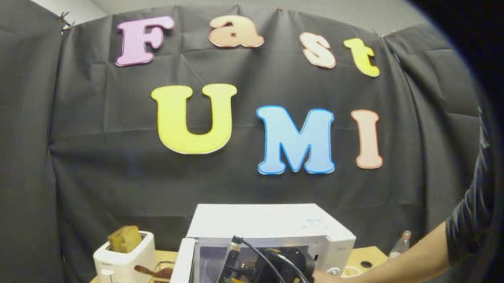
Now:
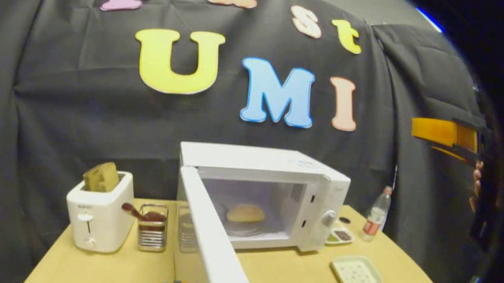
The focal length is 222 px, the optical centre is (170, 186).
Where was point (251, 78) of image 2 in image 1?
[267, 129]
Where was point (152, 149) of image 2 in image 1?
[175, 208]
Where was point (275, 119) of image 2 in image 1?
[295, 169]
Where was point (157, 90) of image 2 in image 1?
[177, 152]
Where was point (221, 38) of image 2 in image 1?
[232, 89]
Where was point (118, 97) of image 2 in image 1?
[142, 159]
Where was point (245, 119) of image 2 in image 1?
[264, 173]
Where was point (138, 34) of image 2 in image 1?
[154, 93]
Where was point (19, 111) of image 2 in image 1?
[55, 169]
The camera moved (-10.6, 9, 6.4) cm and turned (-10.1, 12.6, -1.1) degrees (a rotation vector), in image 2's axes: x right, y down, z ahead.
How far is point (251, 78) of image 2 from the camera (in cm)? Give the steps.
In image 1: (267, 129)
Lens distortion: too large to triangulate
Depth: about 73.7 cm
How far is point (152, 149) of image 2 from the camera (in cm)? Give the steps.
In image 1: (175, 208)
Lens distortion: too large to triangulate
Depth: about 80.8 cm
